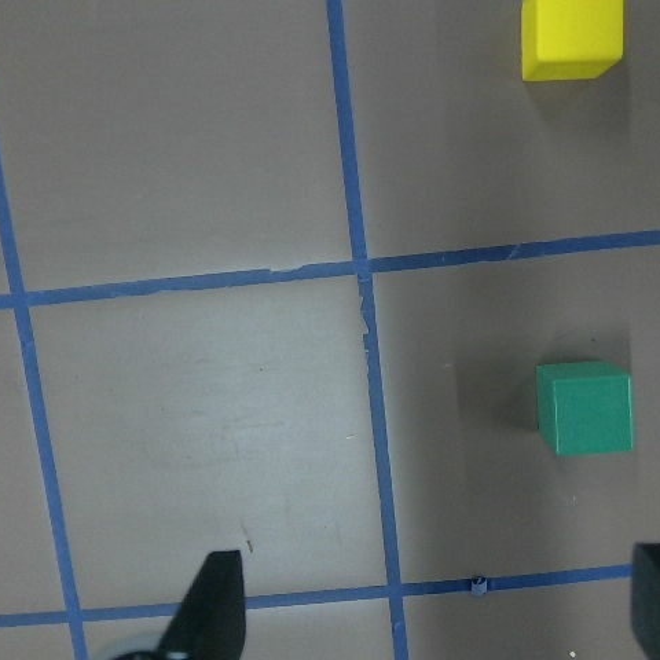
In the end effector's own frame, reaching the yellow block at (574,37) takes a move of 10 cm right, 20 cm up and 23 cm forward.
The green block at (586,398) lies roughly 26 cm from the fingertips.
